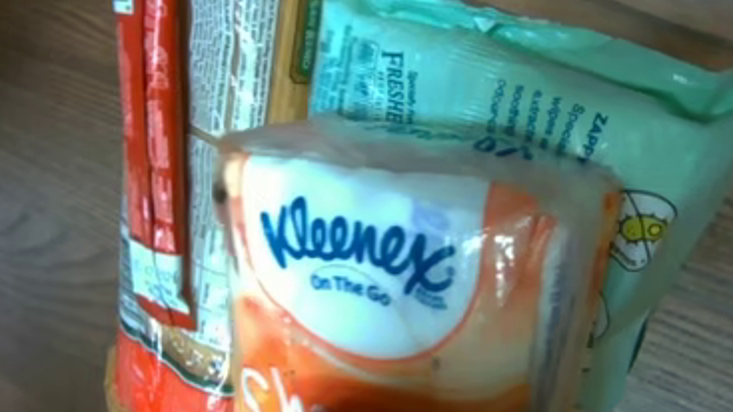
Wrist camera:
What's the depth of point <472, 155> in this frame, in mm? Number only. 85
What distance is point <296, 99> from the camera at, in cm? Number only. 22.7
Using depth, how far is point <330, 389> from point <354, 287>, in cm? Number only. 1.7
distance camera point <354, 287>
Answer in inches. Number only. 3.3
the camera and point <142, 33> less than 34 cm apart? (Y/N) Y
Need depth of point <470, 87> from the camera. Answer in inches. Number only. 3.8
